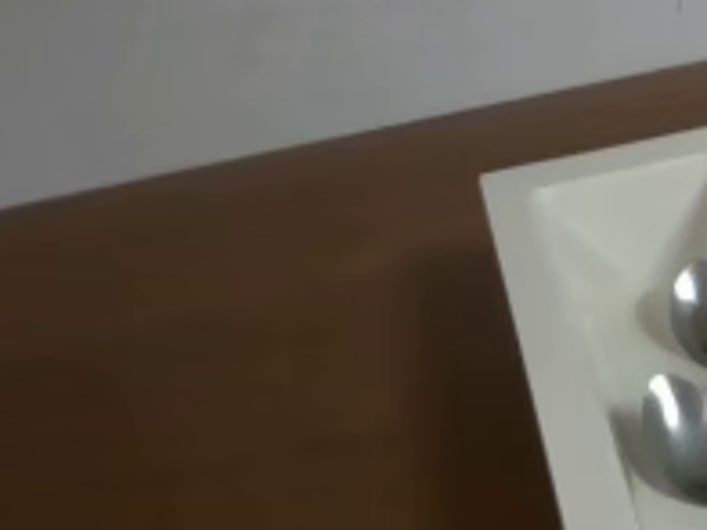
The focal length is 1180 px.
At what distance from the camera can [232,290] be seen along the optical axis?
52.4 cm

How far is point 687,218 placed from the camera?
1.404 feet

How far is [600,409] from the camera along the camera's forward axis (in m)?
0.316

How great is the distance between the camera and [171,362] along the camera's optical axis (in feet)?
1.597

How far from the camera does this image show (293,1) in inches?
23.71

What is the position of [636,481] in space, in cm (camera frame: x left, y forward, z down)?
(-8.7, 35.1, 6.7)

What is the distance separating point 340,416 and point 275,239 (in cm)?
14.6

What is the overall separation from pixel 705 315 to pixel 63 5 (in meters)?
0.367

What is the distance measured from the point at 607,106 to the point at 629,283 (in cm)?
18.0

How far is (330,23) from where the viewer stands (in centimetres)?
60.7

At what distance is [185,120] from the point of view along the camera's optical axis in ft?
2.081

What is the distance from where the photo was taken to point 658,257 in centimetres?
43.4

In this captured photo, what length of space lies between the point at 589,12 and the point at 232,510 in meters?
0.336

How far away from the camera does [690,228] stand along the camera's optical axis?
0.428 metres

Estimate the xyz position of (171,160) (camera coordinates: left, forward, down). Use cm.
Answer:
(9.1, 64.5, -5.5)

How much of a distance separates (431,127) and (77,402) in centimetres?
23.8

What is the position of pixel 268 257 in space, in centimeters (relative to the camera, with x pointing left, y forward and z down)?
(3.5, 54.1, -0.3)
